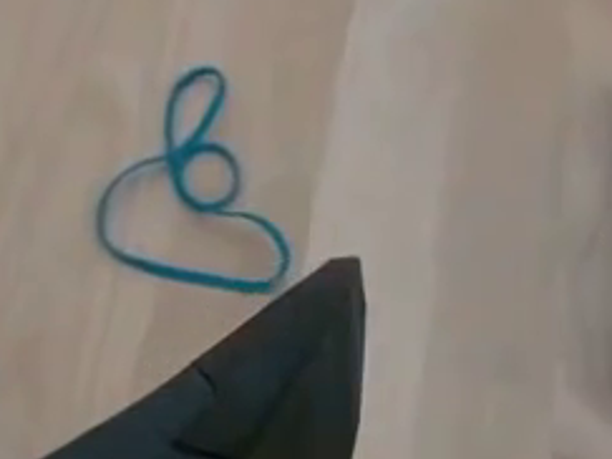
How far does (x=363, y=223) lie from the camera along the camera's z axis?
0.302 metres

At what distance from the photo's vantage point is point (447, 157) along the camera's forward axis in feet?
1.021

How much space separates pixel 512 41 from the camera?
330 millimetres

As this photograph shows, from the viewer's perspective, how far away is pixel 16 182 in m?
0.305

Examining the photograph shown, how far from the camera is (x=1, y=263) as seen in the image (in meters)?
0.295

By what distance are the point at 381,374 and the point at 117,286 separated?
0.311 feet

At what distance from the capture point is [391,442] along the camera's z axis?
27.6cm

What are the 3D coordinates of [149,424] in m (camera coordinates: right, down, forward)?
(-0.012, 0.015, 0.067)

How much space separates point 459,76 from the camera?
0.323 meters

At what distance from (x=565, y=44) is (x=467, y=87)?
0.050m

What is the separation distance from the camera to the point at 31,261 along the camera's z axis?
0.295 m

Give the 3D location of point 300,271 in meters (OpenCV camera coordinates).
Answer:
(0.000, 0.014, 0.295)

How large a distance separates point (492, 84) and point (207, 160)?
0.382 feet

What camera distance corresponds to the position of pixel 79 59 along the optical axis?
322 millimetres

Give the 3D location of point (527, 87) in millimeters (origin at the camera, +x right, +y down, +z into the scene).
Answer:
(91, -58, 323)

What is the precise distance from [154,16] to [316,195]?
9.9cm

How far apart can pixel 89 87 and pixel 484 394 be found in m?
0.184

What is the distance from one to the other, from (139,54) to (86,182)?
0.055 metres
